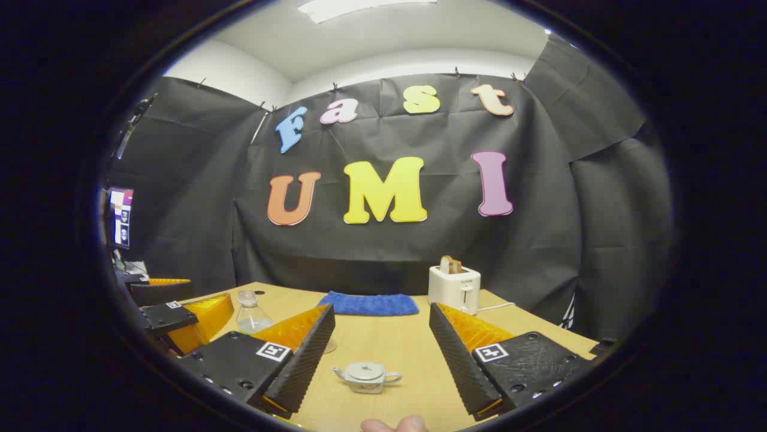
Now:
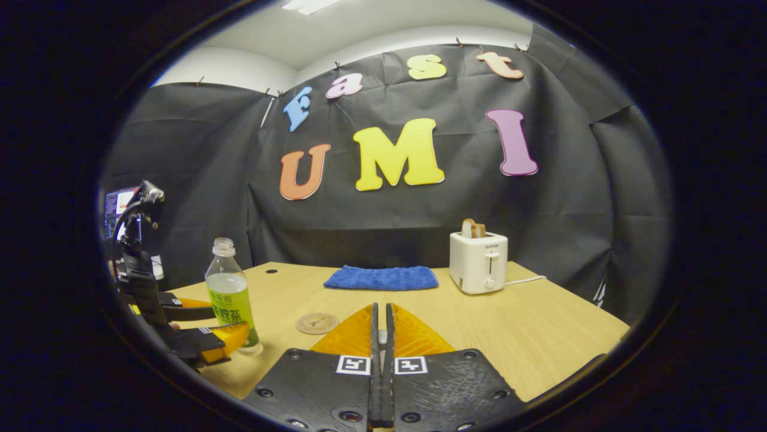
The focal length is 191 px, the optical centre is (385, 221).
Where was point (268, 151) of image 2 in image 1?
[257, 170]
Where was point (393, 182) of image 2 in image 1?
[379, 218]
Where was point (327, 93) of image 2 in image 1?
[321, 118]
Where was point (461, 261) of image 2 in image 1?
[439, 293]
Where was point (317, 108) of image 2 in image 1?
[310, 132]
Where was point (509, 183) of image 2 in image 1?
[486, 223]
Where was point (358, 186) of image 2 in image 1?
[346, 219]
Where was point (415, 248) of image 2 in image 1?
[396, 278]
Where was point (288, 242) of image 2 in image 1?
[273, 264]
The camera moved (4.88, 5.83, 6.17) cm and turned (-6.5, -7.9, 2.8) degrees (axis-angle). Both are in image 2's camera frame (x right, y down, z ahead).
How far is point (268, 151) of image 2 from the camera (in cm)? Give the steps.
Same point in image 1: (257, 170)
Lens distortion: too large to triangulate
Depth ≈ 94.8 cm
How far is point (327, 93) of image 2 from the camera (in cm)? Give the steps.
Same point in image 1: (321, 118)
Lens distortion: too large to triangulate
Depth ≈ 85.9 cm
